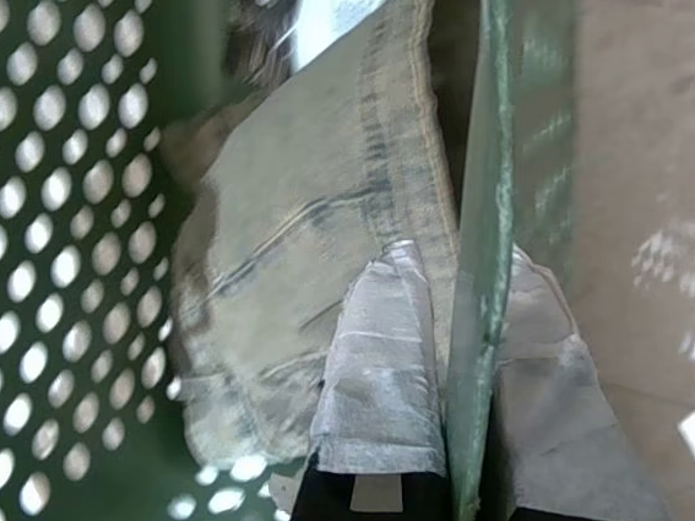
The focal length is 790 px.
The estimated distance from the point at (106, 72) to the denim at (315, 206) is 11.7cm.
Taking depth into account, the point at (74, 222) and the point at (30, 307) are 3.7cm apart.
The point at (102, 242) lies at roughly 30.9cm from the camera.
